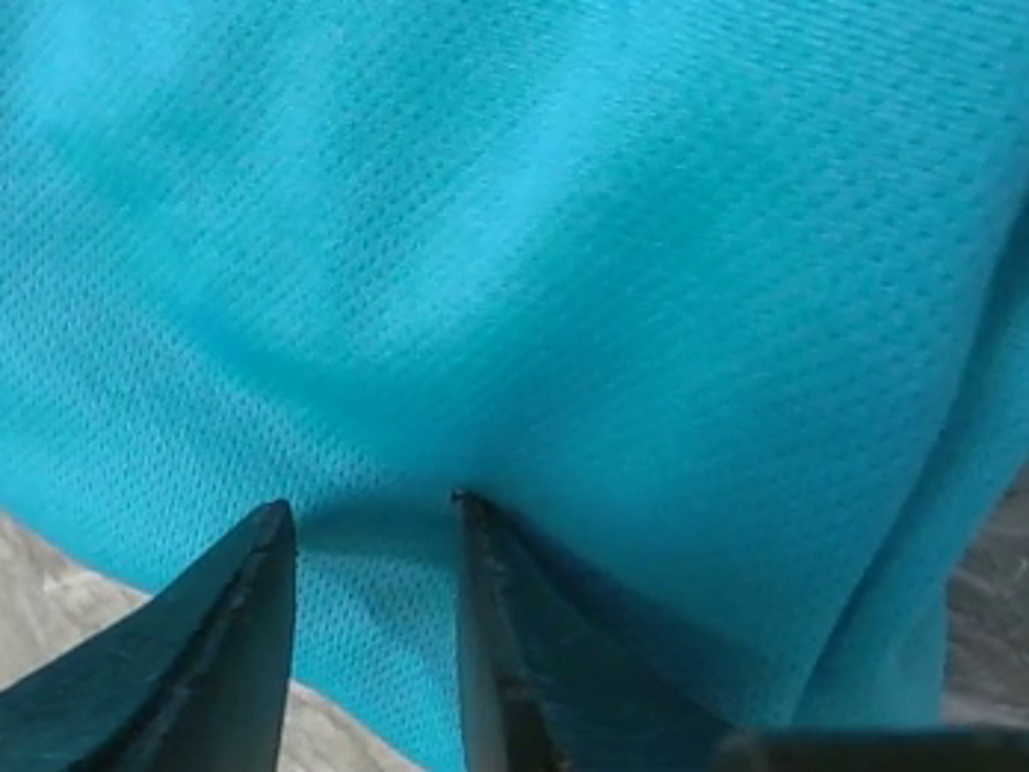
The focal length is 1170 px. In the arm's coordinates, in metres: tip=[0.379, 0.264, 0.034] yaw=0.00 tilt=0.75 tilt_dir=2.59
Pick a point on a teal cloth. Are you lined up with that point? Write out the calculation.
Teal cloth: at (649, 113)
Where the gripper would land if lowered vertically: (371, 531)
Error right in the picture ≈ 0.034 m
Error up in the picture ≈ 0.061 m
Picture right, in the arm's axes = (cos(yaw), sin(yaw)) = (cos(0.00), sin(0.00)) = (1.000, 0.000)
Picture up, in the arm's axes = (-sin(yaw), cos(yaw)) = (0.000, 1.000)
Move = error right × picture right + error up × picture up = 0.034 × (1.000, 0.000) + 0.061 × (0.000, 1.000) = (0.034, 0.061) m
New position = tip + move = (0.379, 0.264) + (0.034, 0.061) = (0.413, 0.325) m
Distance to move = √(0.034² + 0.061²) = 0.070 m
Lined up (within 0.02 m)? 0.070 ≥ 0.02, so no
